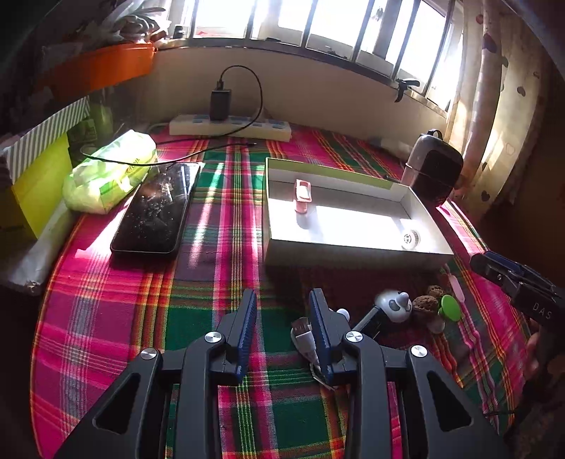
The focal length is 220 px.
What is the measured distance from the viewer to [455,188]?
1.482 feet

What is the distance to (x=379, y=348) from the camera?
0.069 metres

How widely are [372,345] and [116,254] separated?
22.3 centimetres

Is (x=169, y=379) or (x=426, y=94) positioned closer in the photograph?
(x=169, y=379)

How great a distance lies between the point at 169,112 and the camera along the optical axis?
0.432 meters

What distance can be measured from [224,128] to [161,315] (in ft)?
1.209

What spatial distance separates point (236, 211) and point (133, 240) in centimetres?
11.9

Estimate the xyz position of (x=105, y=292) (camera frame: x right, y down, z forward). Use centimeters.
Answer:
(-15.7, 4.7, 14.2)

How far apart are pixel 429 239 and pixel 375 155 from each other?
12.85 inches

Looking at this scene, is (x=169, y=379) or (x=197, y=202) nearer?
(x=169, y=379)

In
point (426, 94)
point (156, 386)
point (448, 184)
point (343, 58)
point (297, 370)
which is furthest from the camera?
point (426, 94)

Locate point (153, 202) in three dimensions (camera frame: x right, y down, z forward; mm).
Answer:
(-144, -42, 212)

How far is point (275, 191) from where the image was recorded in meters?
0.278

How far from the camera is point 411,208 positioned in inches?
12.16

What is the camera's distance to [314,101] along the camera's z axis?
1.594 feet

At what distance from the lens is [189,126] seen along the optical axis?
0.367 meters

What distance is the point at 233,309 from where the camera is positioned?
165mm

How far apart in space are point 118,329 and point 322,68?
0.628 metres

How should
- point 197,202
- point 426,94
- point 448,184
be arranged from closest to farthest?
point 197,202, point 448,184, point 426,94

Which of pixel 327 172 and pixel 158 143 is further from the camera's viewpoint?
pixel 158 143

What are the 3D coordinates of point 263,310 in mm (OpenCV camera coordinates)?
(-15, 57, 170)

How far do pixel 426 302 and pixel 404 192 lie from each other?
216 mm

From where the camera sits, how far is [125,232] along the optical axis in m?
0.178
